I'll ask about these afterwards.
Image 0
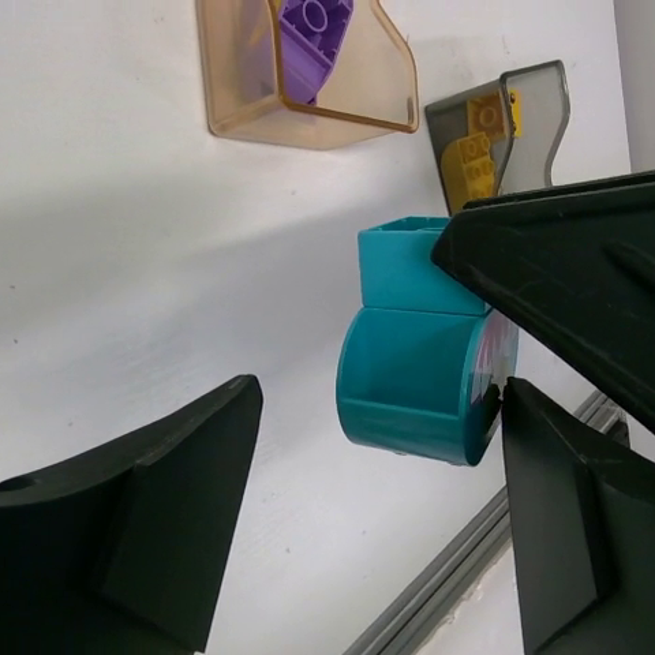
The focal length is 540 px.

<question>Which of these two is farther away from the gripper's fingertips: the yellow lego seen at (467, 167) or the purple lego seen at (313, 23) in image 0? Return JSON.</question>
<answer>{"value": "yellow lego"}</answer>
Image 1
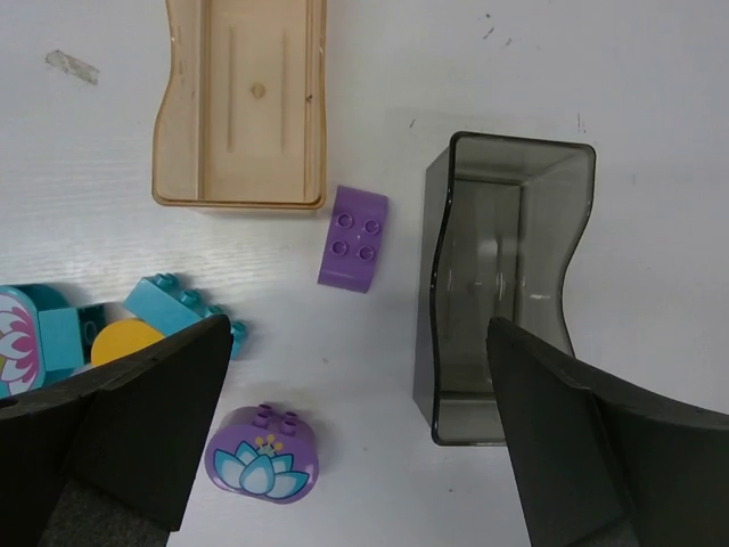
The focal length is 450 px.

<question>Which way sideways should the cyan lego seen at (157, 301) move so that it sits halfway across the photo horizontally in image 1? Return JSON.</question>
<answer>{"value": "right"}</answer>
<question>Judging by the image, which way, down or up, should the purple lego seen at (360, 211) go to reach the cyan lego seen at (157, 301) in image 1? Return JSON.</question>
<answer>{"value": "down"}</answer>
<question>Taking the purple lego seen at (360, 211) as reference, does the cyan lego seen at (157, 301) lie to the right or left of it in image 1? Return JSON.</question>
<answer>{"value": "left"}</answer>
